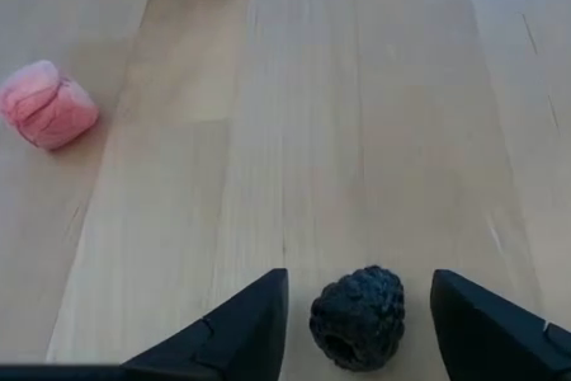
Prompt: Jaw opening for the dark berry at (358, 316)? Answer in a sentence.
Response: Width-wise, the dark berry at (358, 316) comes in at 2.3 cm.

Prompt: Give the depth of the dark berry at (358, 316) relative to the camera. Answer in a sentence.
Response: The camera sees the dark berry at (358, 316) at a depth of 9.8 cm.

